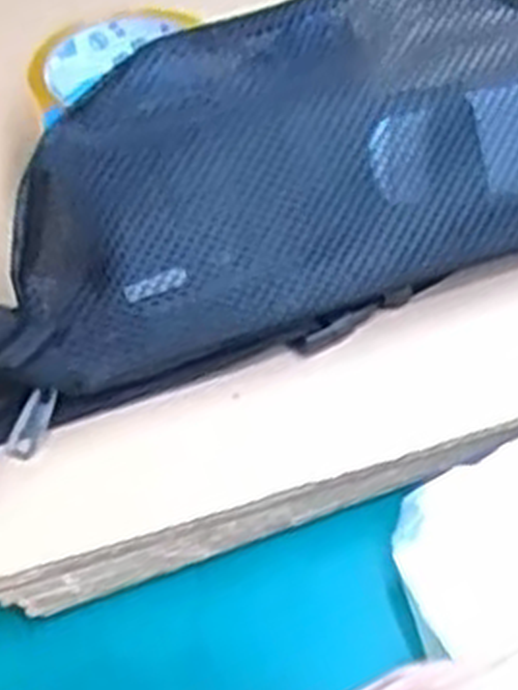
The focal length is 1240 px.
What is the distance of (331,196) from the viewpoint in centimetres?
51.5

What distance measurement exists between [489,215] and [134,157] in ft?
0.499

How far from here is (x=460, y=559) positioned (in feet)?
1.555

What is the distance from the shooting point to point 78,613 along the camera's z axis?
51.1 centimetres

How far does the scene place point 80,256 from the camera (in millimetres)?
512

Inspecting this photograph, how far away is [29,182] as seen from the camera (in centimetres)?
51.6

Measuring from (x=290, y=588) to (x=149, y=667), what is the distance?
63 mm

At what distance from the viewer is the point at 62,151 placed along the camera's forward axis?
0.520 m

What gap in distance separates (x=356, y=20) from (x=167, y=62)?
0.086 meters

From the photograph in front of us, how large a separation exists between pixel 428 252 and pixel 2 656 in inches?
9.09

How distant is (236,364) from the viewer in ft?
1.749

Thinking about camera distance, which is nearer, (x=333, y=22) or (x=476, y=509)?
(x=476, y=509)

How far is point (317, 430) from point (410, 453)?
0.038 metres

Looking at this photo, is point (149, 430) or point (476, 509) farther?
point (149, 430)

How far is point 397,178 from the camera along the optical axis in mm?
516

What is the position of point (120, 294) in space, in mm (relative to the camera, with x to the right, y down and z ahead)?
(-55, -21, 505)

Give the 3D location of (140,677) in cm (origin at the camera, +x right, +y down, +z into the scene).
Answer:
(-4.6, 12.8, 51.2)

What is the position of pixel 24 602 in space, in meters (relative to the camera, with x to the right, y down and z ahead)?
(-0.089, 0.096, 0.497)

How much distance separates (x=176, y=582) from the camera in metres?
0.514

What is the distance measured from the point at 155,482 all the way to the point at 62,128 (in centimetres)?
15.2
